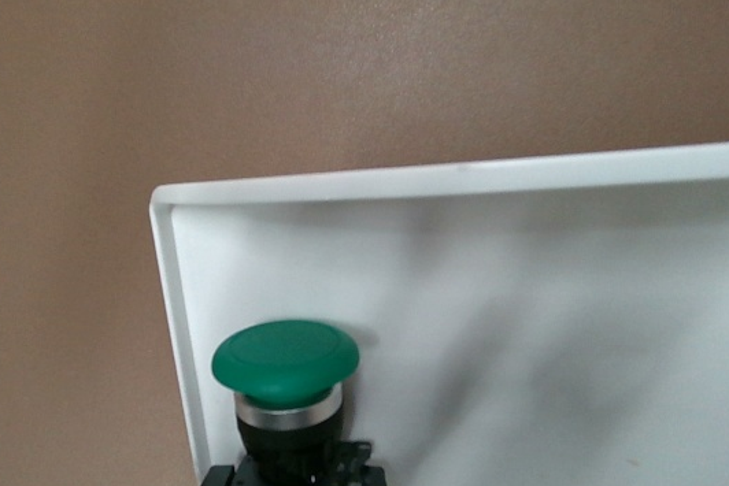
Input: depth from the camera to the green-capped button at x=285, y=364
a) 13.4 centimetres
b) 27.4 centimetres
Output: a) 13.4 centimetres
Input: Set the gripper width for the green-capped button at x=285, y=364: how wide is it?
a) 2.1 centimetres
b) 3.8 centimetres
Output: b) 3.8 centimetres
